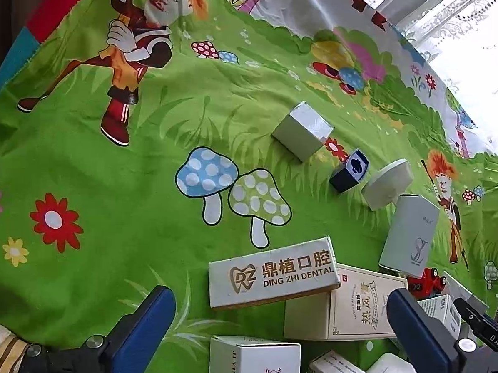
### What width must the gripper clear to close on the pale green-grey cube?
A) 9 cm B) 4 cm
B)

